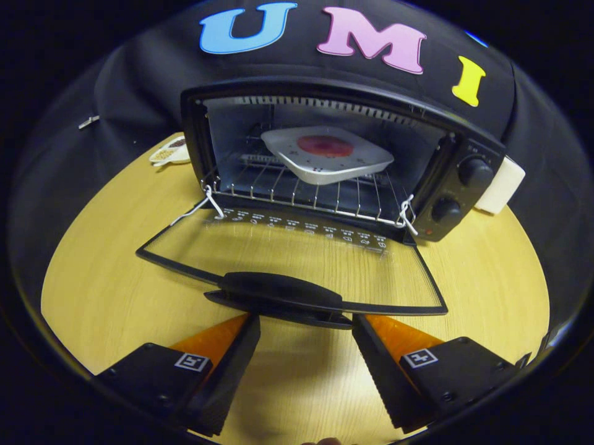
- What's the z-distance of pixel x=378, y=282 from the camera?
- Roughly 20.8 centimeters
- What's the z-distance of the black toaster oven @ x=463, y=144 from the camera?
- Roughly 12.8 centimeters
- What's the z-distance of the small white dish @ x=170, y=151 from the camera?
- Roughly 39.6 centimeters
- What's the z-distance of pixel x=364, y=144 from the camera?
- Roughly 25.4 centimeters
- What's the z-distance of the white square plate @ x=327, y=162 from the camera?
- Roughly 21.8 centimeters
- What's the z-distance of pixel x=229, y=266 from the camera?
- Roughly 21.1 centimeters
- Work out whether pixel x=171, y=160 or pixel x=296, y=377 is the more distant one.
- Pixel x=171, y=160
